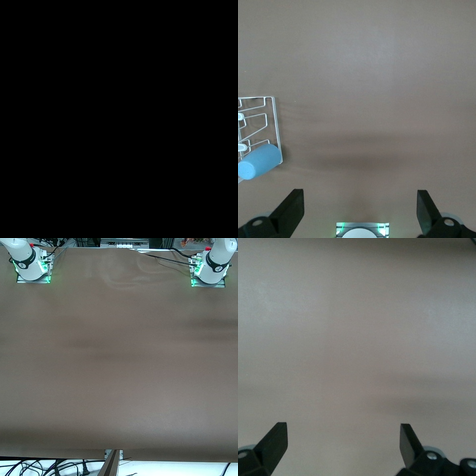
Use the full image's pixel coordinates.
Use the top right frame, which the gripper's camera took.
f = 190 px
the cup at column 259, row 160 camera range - 54 cm
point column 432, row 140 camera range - 62 cm
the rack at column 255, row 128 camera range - 66 cm
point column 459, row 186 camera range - 65 cm
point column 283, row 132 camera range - 66 cm
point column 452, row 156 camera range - 63 cm
